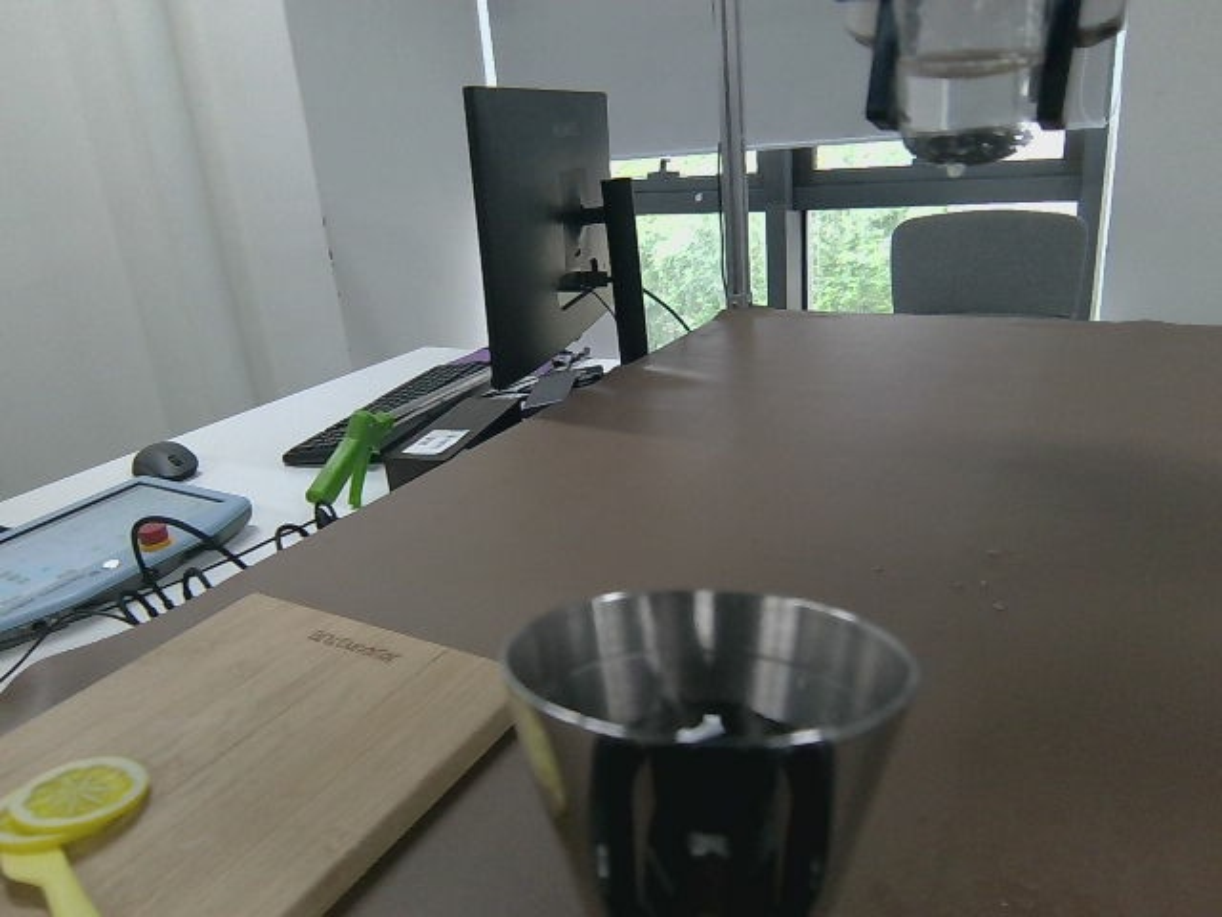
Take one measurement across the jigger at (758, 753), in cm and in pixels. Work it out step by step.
Real span ≈ 7.1 cm
Edges: (529, 753), (886, 753)
Span in the image = 886 − 529 = 357 px
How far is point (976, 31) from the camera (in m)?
0.292
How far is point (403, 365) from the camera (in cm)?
171.0
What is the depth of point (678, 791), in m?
0.158
